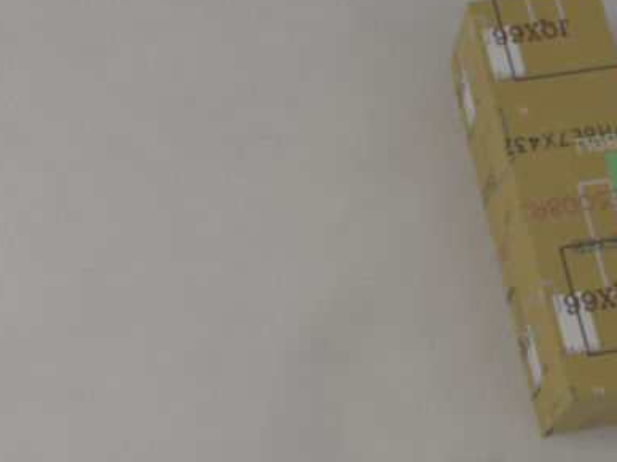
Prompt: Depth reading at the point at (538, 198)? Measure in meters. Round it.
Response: 0.73 metres.

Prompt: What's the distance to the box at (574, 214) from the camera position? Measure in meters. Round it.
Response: 0.73 metres.

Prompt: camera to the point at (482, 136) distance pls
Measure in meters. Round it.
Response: 0.78 metres.

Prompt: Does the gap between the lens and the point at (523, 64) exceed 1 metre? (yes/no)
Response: No.

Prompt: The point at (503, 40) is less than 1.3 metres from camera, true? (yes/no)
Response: Yes.

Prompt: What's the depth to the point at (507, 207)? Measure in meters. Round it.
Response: 0.75 metres.

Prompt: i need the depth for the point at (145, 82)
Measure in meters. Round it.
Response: 0.82 metres.

